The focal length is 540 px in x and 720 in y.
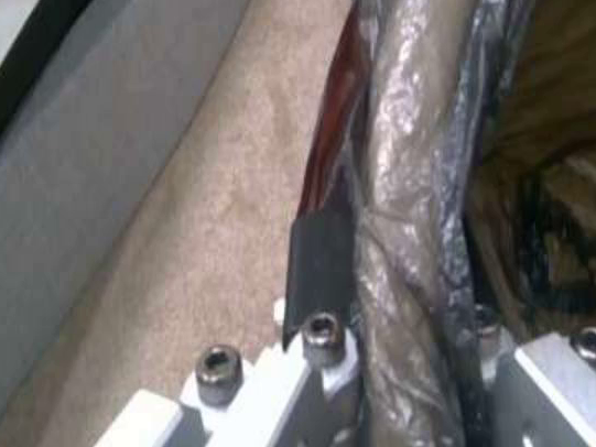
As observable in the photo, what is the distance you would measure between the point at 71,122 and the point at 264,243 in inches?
8.99

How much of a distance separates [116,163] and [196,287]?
138 mm

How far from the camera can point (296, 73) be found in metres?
0.743

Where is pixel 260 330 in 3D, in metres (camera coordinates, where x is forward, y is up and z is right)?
(0.585, -0.086, -0.039)

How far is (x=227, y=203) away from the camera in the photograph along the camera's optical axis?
0.668m

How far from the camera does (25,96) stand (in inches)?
19.60

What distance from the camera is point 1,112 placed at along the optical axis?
469 millimetres

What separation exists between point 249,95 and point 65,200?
0.911 ft

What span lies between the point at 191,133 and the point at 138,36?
149 millimetres

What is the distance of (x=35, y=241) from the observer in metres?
0.534

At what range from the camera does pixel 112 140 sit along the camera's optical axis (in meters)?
0.592

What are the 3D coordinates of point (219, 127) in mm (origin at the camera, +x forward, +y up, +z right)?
(722, 97, -104)

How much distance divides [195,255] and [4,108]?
0.239 meters

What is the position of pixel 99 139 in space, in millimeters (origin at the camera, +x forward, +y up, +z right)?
(574, 67, -209)

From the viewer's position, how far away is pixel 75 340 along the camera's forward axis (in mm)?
610

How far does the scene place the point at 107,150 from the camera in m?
0.588

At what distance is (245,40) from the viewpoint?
0.792 metres

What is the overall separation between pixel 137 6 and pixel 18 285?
246 mm
